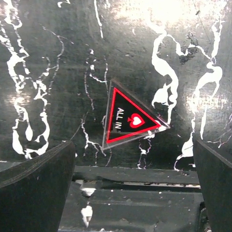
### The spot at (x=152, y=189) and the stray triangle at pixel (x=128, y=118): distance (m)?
Roughly 0.09m

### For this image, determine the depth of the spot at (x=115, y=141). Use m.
Roughly 0.21m

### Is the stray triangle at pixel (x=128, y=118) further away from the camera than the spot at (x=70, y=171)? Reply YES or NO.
YES

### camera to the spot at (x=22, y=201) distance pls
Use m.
Roughly 0.08m

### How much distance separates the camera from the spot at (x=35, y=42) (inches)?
Roughly 8in

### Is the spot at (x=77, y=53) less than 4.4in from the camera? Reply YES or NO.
NO

